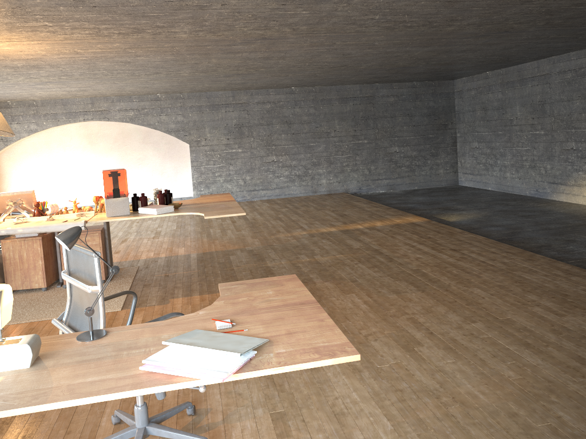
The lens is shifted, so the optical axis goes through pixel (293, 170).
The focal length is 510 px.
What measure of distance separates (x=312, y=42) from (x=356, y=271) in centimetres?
275

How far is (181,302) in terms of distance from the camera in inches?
177

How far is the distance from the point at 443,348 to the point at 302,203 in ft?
24.3

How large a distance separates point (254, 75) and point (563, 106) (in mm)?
5448

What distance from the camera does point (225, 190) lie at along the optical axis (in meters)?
11.4

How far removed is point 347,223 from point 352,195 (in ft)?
11.5

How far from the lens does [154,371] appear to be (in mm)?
1489

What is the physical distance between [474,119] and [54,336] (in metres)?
11.2

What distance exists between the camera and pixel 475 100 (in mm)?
11547

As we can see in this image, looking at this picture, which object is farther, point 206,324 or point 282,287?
point 282,287

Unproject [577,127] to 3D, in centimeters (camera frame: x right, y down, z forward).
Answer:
(484, -74, 860)

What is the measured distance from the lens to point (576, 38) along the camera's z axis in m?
7.12

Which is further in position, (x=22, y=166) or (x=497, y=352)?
(x=22, y=166)

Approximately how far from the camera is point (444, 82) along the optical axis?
12.4 meters

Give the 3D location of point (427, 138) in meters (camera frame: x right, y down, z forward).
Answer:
(3.28, -0.78, 12.34)

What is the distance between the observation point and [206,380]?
1.45 m

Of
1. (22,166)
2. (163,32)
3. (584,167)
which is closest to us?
(163,32)

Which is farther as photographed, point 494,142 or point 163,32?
point 494,142

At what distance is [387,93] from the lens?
12066 mm

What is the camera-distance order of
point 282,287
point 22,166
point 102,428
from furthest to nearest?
point 22,166 > point 102,428 > point 282,287

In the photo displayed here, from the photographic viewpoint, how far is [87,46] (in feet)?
17.7

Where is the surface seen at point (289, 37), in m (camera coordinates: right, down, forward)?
(-0.04, -1.49, 5.65)

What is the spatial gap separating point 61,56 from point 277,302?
4.97m
